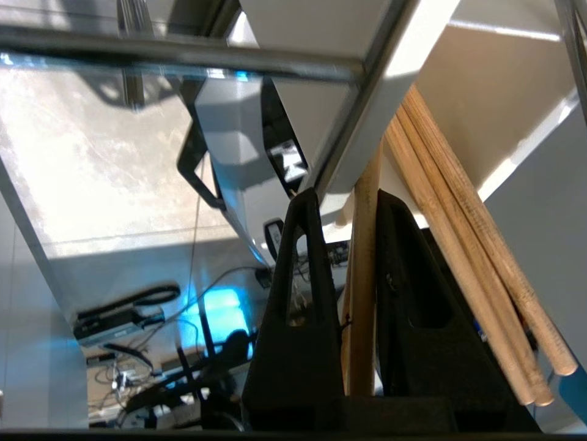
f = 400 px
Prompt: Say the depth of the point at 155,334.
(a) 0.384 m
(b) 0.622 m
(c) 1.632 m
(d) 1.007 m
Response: c

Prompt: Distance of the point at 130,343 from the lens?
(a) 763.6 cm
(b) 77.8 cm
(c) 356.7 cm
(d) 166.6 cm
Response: d

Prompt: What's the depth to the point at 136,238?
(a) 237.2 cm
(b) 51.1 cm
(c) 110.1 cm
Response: c

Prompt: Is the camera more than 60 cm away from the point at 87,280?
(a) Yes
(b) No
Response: a

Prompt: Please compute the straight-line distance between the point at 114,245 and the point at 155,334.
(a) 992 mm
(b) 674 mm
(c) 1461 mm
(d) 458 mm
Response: b

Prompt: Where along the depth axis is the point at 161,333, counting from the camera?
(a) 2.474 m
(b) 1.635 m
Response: b

